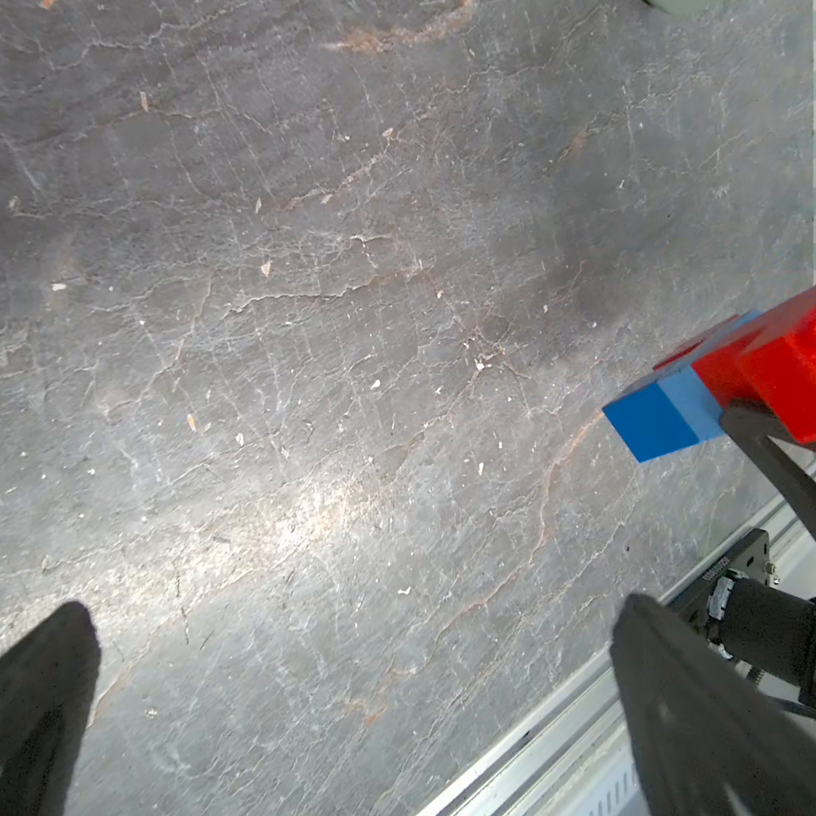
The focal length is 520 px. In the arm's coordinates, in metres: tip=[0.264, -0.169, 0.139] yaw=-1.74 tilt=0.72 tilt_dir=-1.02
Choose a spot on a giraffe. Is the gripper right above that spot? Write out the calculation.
Giraffe: at (793, 366)
Spot straight below the gripper: (171, 479)
Gap right in the picture ≈ 0.167 m
Gap up in the picture ≈ 0.040 m
Picture right, in the arm's axes = (cos(yaw), sin(yaw)) = (cos(-1.74), sin(-1.74)) = (-0.168, -0.986)
Picture up, in the arm's axes = (-sin(yaw), cos(yaw)) = (0.986, -0.168)
Move = gap right × picture right + gap up × picture up = 0.167 × (-0.168, -0.986) + 0.040 × (0.986, -0.168) = (0.011, -0.171) m
Target = tip + move = (0.264, -0.169) + (0.011, -0.171) = (0.275, -0.340) m
Distance to move = √(0.011² + (-0.171)²) = 0.171 m
Lined up (within 0.02 m)? 0.171 ≥ 0.02, so no
